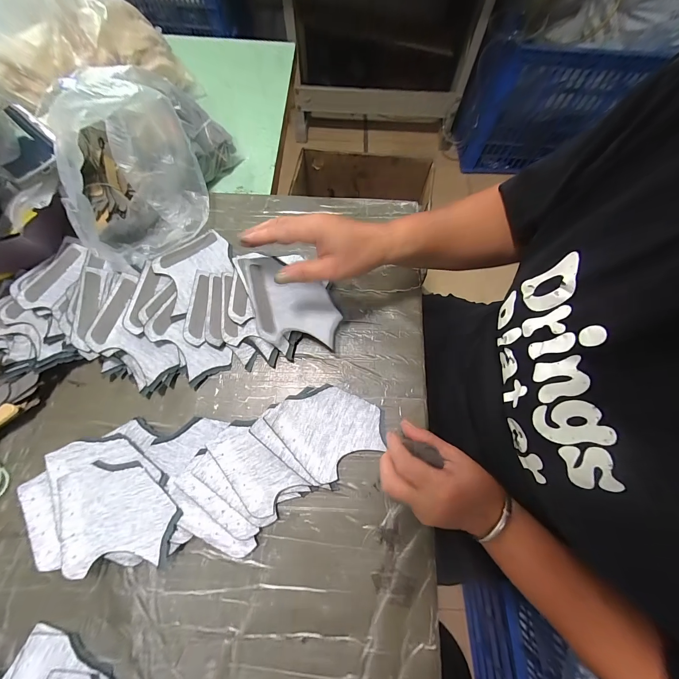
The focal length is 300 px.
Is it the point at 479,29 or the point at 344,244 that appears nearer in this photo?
the point at 344,244

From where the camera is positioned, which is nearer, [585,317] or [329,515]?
[585,317]

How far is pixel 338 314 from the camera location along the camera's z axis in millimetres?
384

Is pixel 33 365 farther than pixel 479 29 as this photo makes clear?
No

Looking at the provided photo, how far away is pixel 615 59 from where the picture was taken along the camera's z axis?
3.396ft

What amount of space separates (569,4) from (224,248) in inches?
63.02

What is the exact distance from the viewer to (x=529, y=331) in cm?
26.7

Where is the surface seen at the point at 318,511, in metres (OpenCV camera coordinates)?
(-0.023, 0.188, 0.331)

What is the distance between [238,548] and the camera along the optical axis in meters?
0.312

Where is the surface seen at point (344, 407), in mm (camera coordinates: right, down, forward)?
(6, 81, 363)

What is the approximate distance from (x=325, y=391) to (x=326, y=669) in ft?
0.860

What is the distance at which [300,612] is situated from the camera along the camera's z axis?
30.0 centimetres

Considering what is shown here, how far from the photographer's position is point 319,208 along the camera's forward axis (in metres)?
0.455

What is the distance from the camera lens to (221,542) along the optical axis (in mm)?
312

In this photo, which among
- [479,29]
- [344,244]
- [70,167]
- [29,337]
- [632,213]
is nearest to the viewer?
[632,213]

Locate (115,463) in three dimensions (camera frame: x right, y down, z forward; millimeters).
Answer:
(-248, 137, 336)

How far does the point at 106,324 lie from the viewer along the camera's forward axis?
0.359 m

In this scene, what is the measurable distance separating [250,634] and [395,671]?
0.143m

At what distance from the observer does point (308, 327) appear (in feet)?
1.232

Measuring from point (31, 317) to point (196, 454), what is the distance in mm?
273

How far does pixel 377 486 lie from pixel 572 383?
0.216 m

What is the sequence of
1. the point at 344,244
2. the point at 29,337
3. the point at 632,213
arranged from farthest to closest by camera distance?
1. the point at 29,337
2. the point at 344,244
3. the point at 632,213

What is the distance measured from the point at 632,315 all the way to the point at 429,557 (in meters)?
0.283
